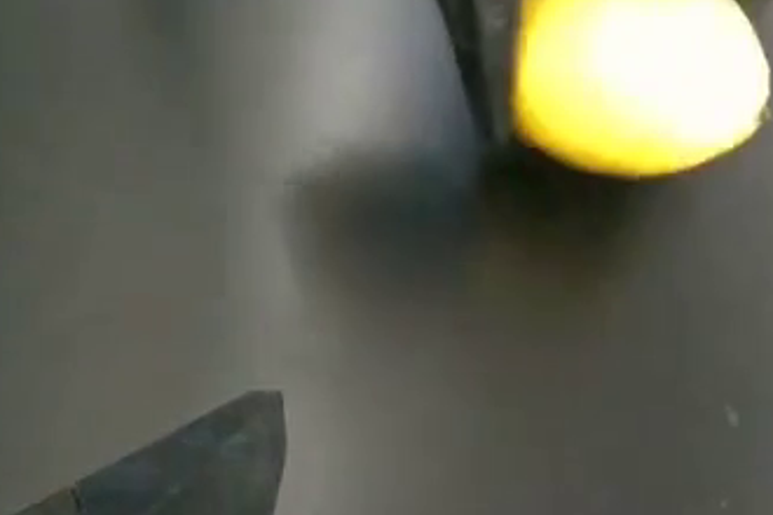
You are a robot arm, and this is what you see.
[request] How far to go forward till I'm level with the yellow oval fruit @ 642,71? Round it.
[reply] about 12 centimeters
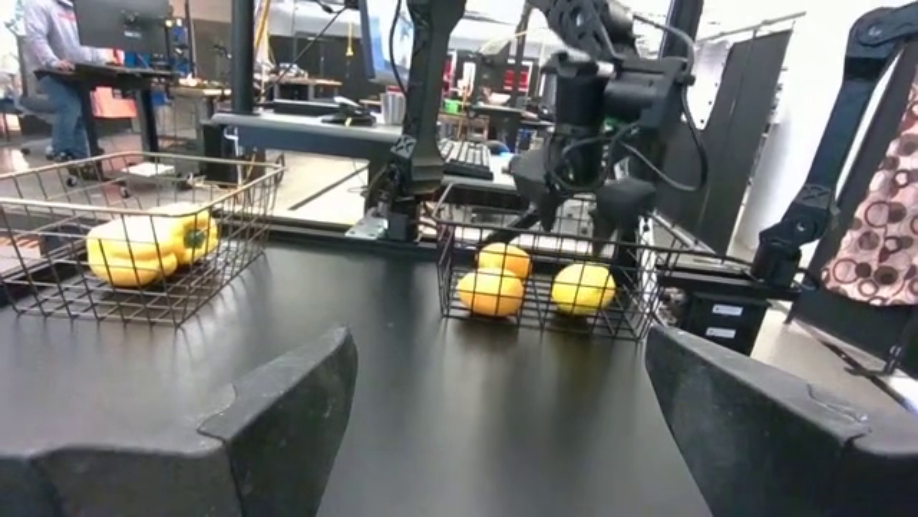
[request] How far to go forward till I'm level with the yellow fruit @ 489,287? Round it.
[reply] about 41 centimeters
